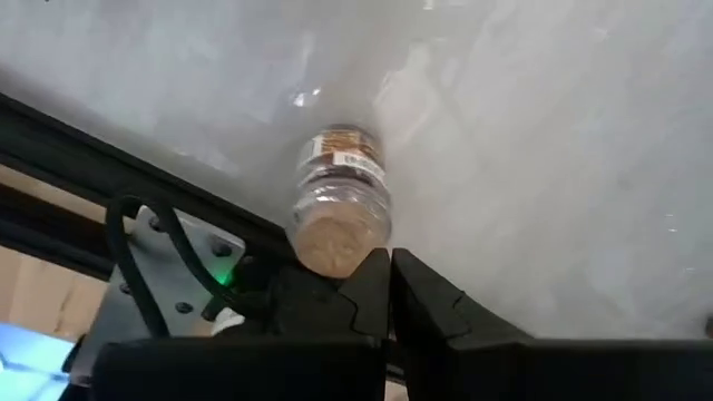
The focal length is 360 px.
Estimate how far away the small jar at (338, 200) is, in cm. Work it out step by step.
True size ≈ 3.3 cm
Edges: (298, 195), (389, 208)
Size in pixels = √((389 − 298)² + (208 − 195)²) = 92 px
Distance = focal length × true size / size in pixels = 360 × 3.3 / 92 = 12.9 cm
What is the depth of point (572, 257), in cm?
21.7
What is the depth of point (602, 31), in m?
0.140
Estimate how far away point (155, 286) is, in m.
0.184
